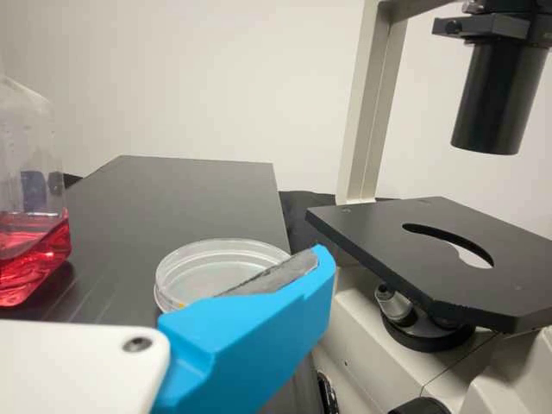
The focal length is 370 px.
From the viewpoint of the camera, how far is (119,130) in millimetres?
1040

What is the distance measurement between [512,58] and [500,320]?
168mm

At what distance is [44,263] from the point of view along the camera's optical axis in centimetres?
25.3

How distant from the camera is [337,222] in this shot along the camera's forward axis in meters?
0.331

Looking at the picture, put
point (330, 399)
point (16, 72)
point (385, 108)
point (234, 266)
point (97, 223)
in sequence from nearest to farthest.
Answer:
1. point (234, 266)
2. point (330, 399)
3. point (97, 223)
4. point (385, 108)
5. point (16, 72)

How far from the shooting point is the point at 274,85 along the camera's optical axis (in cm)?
99.3

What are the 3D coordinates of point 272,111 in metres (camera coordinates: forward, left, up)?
(1.015, 0.012, 0.256)

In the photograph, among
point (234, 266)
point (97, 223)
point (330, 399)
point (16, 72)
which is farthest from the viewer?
point (16, 72)

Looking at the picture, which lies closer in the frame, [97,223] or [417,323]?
[417,323]

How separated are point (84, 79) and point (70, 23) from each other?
5.27 inches

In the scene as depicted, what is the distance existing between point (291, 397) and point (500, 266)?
0.190m

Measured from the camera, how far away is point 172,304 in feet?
0.712

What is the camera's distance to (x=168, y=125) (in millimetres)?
1031

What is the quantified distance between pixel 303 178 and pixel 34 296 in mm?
877

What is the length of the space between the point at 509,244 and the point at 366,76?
201 mm

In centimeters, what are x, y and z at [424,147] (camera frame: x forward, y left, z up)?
(104.6, -41.0, 16.4)

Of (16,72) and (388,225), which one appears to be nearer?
(388,225)

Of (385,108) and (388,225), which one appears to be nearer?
(388,225)

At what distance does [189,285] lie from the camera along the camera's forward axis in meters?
0.261

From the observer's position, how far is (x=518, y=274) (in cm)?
26.7

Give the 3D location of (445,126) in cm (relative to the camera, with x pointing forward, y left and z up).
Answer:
(102.7, -45.8, 21.7)

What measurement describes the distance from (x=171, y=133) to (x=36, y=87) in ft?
1.195

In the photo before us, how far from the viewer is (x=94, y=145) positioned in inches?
41.58
